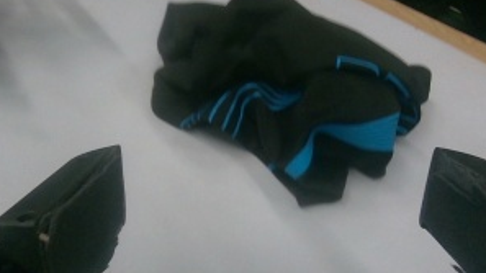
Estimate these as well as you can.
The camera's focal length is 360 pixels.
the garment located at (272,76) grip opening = 10.3 cm.
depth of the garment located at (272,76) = 24.8 cm.
